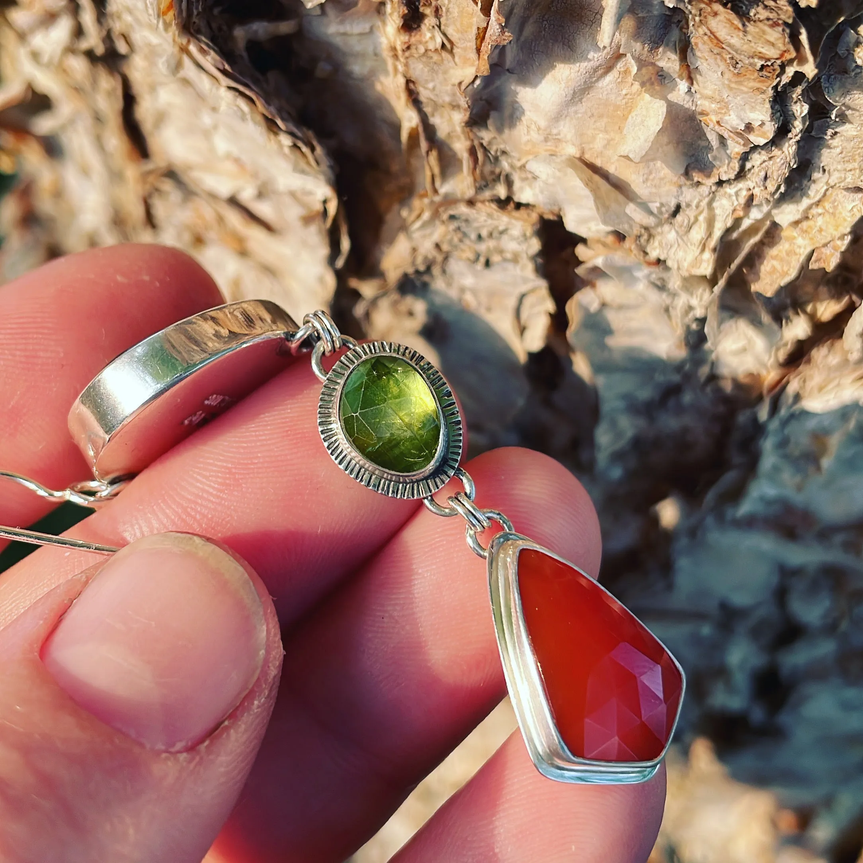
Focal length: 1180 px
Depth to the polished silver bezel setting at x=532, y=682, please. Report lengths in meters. About 0.095m.
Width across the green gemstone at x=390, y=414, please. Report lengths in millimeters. Something like 9mm.
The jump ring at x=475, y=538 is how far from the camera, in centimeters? About 10.6cm.
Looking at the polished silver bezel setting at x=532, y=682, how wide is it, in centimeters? About 1.3cm across.
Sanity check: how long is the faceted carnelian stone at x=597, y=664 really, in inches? 0.8in or so.
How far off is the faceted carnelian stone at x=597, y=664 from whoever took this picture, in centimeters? It's about 9.7cm away.
